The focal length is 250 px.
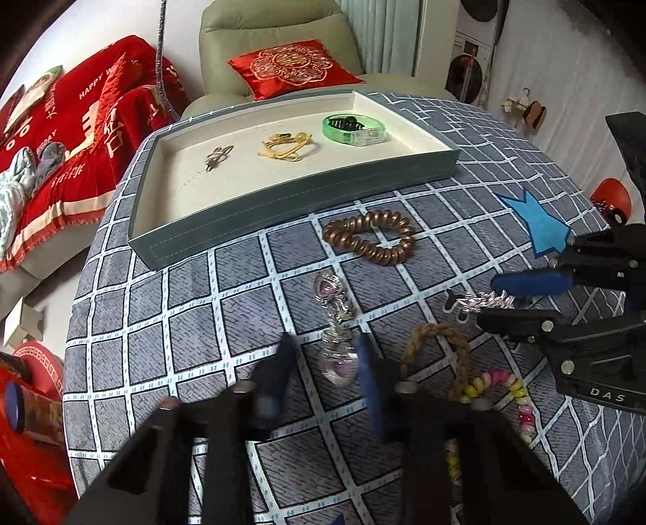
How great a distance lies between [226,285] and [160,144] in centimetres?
24.4

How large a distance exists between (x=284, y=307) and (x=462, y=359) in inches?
4.18

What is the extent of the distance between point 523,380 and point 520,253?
112mm

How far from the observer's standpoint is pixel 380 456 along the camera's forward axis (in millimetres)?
96

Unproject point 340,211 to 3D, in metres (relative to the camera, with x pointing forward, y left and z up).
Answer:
(0.186, -0.011, 0.050)

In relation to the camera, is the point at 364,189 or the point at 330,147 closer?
the point at 364,189

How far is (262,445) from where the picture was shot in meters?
0.10

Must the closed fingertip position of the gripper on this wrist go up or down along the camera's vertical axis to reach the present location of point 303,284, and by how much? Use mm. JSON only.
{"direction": "up", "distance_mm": 30}

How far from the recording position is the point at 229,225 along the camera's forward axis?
158mm

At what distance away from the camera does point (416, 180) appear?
0.666ft

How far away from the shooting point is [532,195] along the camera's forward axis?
22.6 cm

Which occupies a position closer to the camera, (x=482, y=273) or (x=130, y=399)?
(x=130, y=399)

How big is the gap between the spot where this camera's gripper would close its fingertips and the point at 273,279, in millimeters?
50

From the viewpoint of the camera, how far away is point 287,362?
100 millimetres

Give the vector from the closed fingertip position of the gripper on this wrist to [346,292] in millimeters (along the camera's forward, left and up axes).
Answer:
(17, -12, 25)

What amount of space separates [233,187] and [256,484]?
21.8cm

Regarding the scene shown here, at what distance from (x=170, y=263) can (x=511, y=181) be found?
37.5 centimetres

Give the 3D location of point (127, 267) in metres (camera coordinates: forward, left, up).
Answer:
(0.158, 0.164, 0.008)

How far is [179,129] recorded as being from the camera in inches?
9.36

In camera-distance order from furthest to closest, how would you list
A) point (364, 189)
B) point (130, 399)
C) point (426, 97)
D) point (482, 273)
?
point (426, 97)
point (364, 189)
point (482, 273)
point (130, 399)

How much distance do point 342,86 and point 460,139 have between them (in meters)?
0.62

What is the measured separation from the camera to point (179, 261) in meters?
0.16

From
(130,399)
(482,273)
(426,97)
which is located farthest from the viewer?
(426,97)

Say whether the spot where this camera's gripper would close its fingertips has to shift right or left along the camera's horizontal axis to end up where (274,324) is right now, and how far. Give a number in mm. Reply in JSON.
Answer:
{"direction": "left", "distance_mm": 29}

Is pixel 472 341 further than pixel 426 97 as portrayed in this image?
No

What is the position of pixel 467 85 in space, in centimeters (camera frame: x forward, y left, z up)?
(106.3, -91.6, 124.3)

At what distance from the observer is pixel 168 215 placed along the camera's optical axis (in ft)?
0.60
